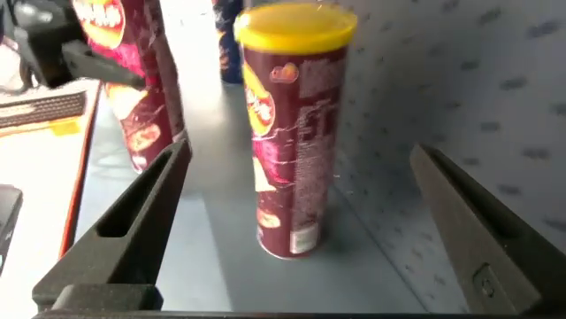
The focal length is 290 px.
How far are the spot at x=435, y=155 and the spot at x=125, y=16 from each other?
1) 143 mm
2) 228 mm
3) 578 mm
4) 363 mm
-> 2) 228 mm
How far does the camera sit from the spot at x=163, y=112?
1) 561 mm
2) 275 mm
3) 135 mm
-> 2) 275 mm
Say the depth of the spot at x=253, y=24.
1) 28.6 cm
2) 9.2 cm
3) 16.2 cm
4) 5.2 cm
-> 3) 16.2 cm
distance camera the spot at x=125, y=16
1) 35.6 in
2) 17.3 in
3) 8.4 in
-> 3) 8.4 in
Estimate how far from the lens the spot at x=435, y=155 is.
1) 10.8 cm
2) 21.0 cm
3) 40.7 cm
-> 1) 10.8 cm
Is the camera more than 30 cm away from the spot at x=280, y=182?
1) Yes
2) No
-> 2) No
